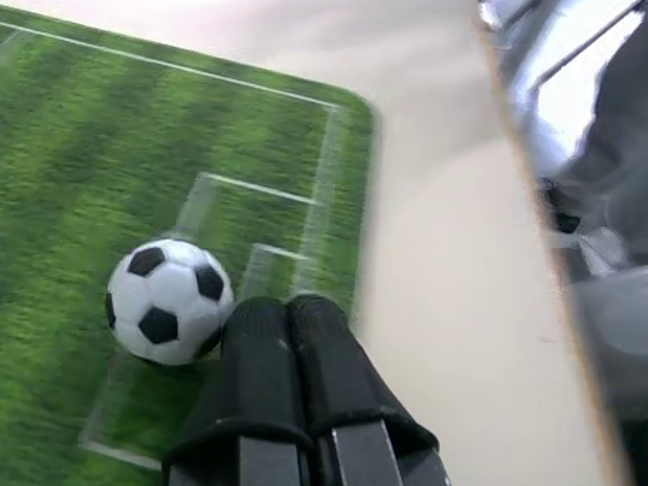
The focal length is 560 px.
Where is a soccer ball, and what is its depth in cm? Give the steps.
Pixel: (169, 299)
Edge pixels: (143, 357), (192, 245)
Span in the image = sqrt((192 - 143)^2 + (357 - 245)^2) = 122 px
Physical span: about 2.1 cm
Depth = focal length * physical span / span in the image = 560 * 2.1 / 122 = 9.6 cm
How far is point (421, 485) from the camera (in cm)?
6.2
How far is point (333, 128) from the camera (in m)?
0.17
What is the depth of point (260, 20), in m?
0.22
